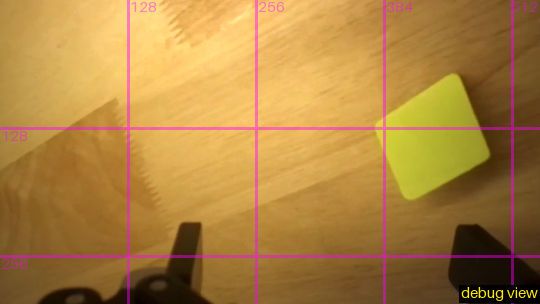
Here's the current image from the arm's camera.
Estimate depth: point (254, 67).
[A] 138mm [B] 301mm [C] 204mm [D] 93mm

C

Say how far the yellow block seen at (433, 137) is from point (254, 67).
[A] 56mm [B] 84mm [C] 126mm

B

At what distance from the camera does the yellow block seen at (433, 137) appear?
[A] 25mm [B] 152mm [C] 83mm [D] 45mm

B

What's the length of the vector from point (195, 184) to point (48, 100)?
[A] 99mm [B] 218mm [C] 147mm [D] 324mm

A

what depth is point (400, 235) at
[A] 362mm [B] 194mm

B

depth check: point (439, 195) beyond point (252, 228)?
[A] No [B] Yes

A

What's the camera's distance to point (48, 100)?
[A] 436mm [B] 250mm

B

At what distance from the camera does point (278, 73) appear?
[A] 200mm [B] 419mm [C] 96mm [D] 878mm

A

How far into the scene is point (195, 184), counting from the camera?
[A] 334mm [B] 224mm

B

